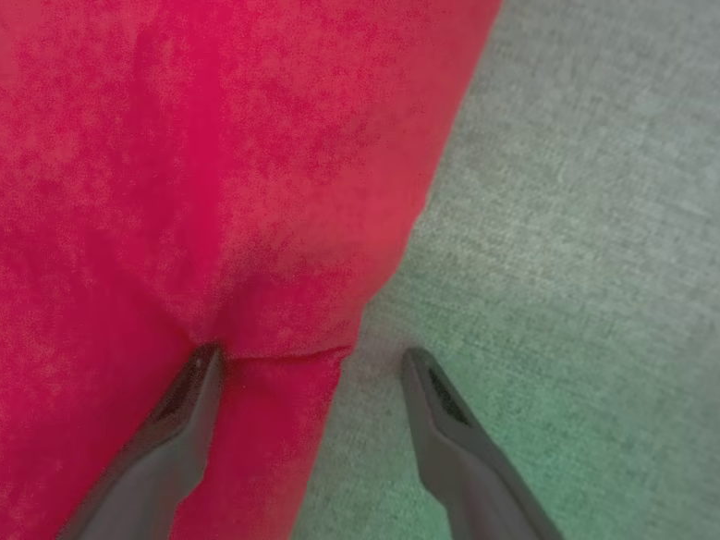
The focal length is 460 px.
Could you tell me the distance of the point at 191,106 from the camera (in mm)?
92

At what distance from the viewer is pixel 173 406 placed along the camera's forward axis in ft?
0.267

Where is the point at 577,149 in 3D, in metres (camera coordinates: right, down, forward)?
(0.044, -0.024, 0.099)

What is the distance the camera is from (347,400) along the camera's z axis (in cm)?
9.8

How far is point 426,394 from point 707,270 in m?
0.065

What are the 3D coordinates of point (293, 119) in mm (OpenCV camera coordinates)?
(-14, -30, 91)

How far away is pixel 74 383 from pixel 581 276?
11.2 centimetres

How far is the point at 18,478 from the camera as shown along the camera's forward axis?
95 millimetres

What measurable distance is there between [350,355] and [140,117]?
67 millimetres

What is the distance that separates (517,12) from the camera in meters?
0.098

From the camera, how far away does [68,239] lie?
9.2 cm

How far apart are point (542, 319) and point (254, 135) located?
0.231ft

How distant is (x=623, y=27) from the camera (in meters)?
0.099

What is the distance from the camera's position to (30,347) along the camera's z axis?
93mm

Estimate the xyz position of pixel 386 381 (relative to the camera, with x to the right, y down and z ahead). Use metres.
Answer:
(0.005, 0.024, 0.099)

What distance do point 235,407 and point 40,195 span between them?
0.063m

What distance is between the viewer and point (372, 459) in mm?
100
